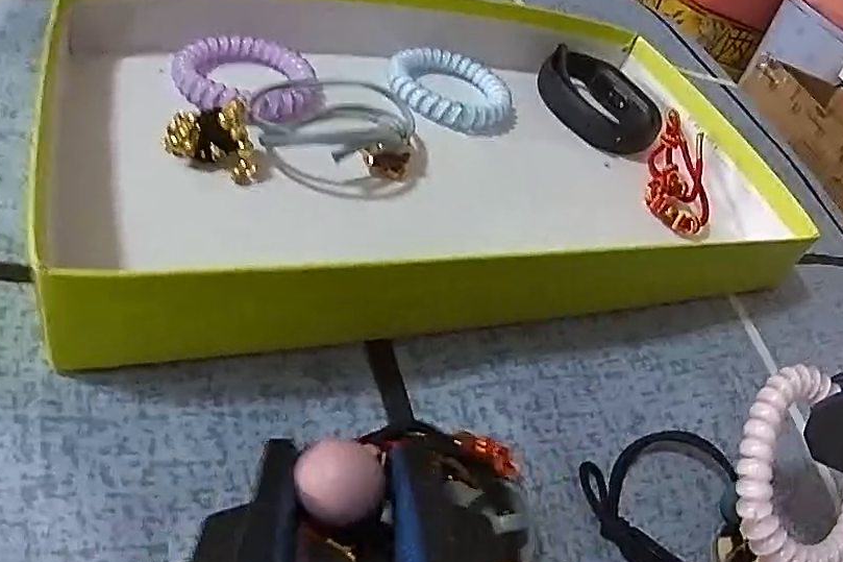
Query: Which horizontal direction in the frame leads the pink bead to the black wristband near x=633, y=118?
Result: right
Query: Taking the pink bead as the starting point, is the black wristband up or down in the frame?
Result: up
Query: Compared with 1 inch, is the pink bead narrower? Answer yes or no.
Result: yes
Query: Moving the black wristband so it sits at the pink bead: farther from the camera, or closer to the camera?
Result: closer
